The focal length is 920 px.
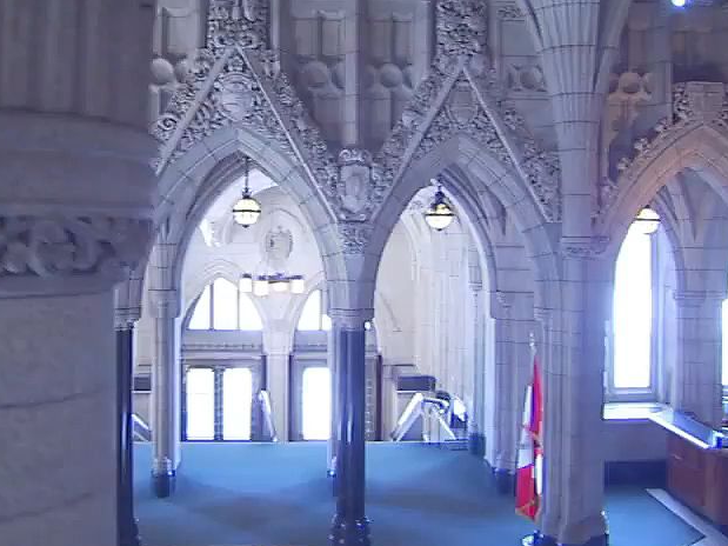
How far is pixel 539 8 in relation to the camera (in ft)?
32.1

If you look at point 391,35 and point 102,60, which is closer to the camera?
point 102,60

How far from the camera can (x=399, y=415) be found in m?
21.2

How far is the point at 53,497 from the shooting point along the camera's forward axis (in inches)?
106

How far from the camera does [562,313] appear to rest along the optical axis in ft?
34.7

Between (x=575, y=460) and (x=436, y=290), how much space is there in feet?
32.0

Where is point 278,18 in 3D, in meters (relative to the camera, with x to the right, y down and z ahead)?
(-1.01, -2.99, 10.68)

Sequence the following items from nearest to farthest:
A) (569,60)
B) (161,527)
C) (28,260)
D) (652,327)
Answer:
(28,260), (569,60), (161,527), (652,327)

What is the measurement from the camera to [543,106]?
35.7 ft

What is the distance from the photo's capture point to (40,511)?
2672mm

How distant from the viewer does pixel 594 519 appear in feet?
35.3

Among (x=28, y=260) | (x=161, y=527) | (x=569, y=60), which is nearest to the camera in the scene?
(x=28, y=260)

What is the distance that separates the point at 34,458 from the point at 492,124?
8835 mm

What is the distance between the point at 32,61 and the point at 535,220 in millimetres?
8800

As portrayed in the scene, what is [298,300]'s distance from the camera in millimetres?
20723

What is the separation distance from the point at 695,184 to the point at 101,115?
13.3 metres

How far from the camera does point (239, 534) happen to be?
1199 centimetres

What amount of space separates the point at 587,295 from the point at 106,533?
824 cm

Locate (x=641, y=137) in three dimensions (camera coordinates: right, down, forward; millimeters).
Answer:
(3335, -1637, 11009)

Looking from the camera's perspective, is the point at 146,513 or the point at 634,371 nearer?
the point at 146,513

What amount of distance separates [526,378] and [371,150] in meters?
4.96

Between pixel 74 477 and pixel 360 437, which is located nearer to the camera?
pixel 74 477

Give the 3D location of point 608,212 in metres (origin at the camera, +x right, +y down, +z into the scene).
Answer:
(2.86, -0.72, 10.78)
